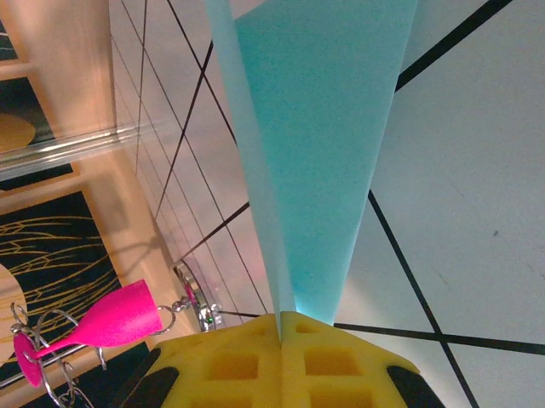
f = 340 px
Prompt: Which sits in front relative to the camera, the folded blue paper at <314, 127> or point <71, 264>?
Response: The folded blue paper at <314, 127>.

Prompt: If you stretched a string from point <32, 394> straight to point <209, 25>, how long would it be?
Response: 28.6 inches.

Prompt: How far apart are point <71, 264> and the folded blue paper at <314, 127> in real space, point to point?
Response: 27.8 inches.

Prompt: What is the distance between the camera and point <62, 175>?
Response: 28.1 inches.

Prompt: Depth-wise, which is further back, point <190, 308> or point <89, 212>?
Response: Point <89, 212>.

